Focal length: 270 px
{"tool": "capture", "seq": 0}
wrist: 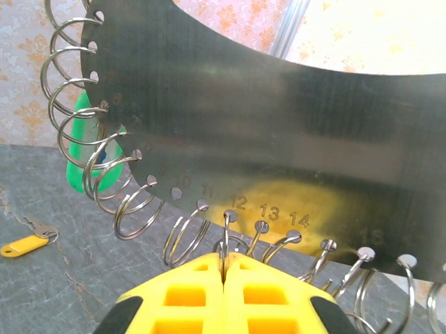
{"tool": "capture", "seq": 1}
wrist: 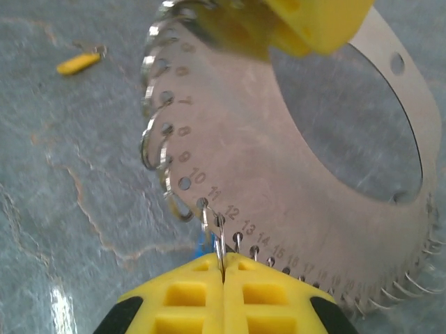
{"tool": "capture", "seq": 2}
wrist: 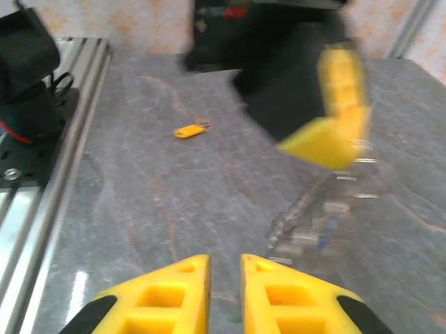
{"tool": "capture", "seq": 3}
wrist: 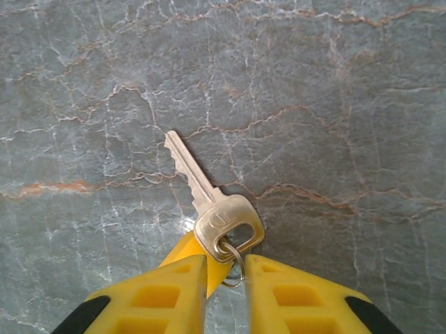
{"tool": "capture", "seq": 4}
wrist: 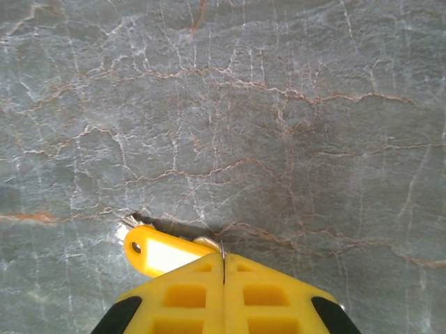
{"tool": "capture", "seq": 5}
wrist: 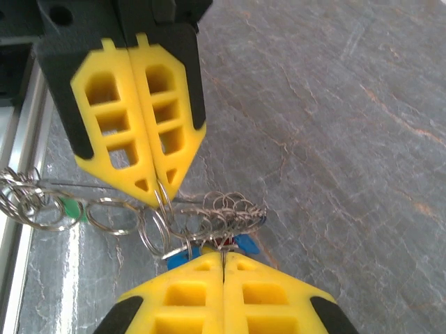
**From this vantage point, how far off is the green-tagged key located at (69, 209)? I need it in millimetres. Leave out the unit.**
233

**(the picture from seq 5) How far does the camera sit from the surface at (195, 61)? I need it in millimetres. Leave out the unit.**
104

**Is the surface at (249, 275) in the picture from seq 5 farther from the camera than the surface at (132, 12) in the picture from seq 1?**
No

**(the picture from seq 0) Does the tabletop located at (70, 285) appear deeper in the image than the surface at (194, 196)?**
Yes

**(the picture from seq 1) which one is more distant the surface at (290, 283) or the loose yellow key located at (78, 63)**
loose yellow key located at (78, 63)

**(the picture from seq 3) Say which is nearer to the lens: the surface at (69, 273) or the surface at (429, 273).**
surface at (429, 273)

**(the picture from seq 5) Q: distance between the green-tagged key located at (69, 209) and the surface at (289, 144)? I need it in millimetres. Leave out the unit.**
225

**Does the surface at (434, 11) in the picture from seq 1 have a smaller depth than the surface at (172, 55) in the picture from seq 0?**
No

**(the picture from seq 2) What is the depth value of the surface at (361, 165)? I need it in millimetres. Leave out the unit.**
392

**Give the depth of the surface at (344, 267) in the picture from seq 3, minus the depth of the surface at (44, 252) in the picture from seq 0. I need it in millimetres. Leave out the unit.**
-225

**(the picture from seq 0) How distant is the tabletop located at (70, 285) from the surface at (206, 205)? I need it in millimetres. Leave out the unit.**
272

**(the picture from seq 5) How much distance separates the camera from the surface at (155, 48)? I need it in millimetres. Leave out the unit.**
95

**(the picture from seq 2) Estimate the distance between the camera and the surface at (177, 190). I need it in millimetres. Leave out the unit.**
330

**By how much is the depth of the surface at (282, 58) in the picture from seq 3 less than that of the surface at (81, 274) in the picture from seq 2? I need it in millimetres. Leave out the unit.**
167

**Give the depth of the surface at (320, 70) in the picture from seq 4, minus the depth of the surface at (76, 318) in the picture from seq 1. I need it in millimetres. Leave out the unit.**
-48

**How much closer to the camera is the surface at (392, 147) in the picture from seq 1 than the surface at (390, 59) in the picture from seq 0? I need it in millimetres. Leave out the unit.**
347

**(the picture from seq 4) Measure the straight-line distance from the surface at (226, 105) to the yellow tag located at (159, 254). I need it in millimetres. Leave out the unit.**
67

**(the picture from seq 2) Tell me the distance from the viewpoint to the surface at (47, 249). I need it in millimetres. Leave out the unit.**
270

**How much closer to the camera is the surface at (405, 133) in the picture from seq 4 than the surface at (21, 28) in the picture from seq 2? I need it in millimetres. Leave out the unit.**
183

